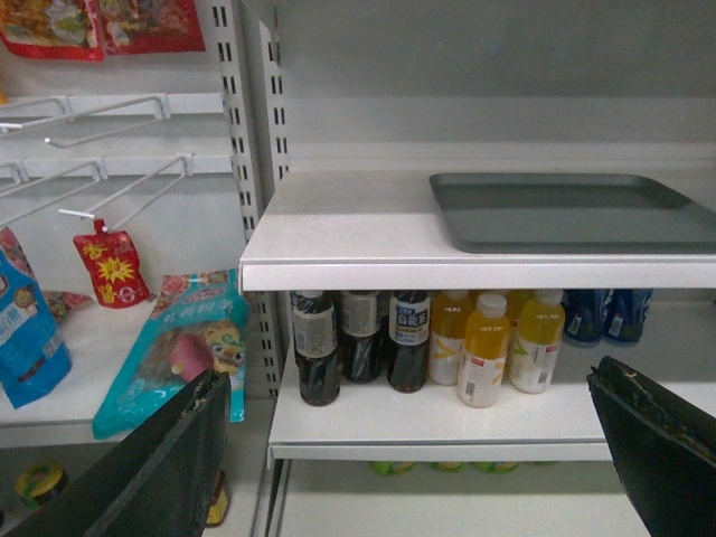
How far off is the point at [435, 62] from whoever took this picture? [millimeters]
Its depth is about 732 millimeters.
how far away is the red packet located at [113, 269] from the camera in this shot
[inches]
Maybe 33.3 inches.
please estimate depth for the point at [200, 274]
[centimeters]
Close to 90.6 centimeters.
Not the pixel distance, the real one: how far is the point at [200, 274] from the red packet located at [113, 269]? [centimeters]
Approximately 15.5 centimeters.
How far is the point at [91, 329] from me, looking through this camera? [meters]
0.817 meters or so.
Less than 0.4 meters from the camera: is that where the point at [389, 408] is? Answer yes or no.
no
